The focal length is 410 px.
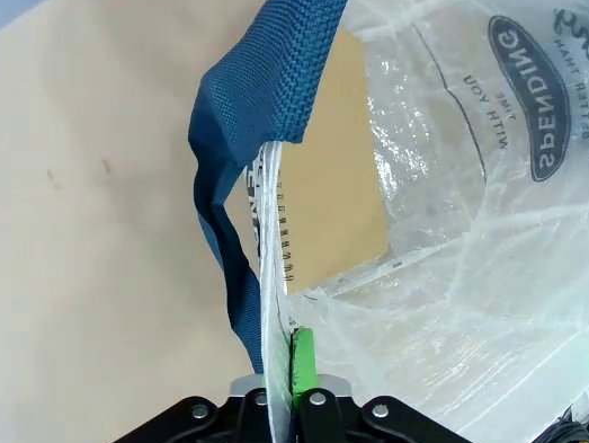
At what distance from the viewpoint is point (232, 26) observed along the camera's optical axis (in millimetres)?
380

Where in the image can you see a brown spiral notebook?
(329,177)

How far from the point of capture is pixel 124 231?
0.373m

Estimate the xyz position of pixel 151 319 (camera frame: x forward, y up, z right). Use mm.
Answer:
(382, -97, -144)

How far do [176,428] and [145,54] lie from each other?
1.219 ft

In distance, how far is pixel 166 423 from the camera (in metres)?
0.090

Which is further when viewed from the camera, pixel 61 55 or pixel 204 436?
pixel 61 55

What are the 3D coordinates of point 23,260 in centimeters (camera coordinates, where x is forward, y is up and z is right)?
(35.1, -3.6, -27.8)

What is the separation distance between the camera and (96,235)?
0.367m

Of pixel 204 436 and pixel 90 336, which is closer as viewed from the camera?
pixel 204 436

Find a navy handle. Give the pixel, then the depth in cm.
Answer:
[271,78], 11.3 cm

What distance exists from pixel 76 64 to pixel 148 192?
155 millimetres

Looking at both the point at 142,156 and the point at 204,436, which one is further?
the point at 142,156

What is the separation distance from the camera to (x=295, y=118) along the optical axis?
11.1 cm

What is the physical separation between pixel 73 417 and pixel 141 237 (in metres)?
0.221

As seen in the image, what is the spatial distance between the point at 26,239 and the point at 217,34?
0.926 ft

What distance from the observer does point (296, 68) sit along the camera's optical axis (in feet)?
0.353

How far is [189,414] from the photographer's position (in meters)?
0.094

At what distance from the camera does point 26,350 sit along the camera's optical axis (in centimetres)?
35.4
